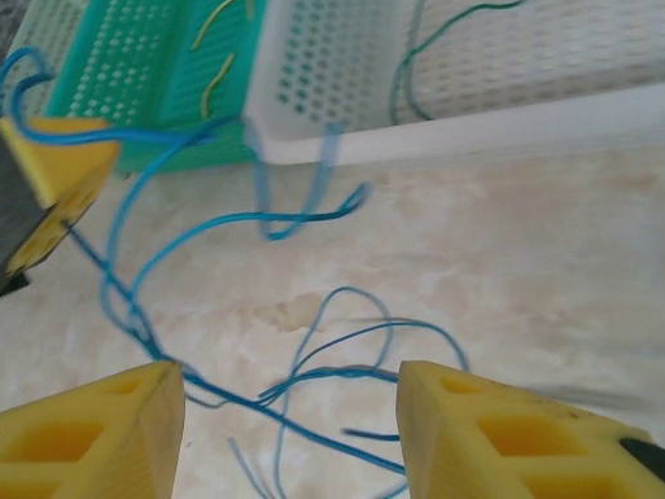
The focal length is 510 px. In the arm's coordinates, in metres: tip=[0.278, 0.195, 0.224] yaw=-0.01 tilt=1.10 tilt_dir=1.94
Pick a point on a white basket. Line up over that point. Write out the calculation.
White basket: pixel (591, 65)
Going straight down, the gripper lands at: (546, 445)
Error right in the picture ≈ 0.075 m
Error up in the picture ≈ 0.197 m
Picture right, in the arm's axes = (cos(yaw), sin(yaw)) = (cos(-0.01), sin(-0.01)) = (1.000, -0.010)
Picture up, in the arm's axes = (-sin(yaw), cos(yaw)) = (0.010, 1.000)
Move = error right × picture right + error up × picture up = 0.075 × (1.000, -0.010) + 0.197 × (0.010, 1.000) = (0.077, 0.196) m
Target = tip + move = (0.278, 0.195) + (0.077, 0.196) = (0.355, 0.391) m
Distance to move = √(0.077² + 0.196²) = 0.211 m
Lined up before moving (within 0.02 m)? 0.211 ≥ 0.02, so no
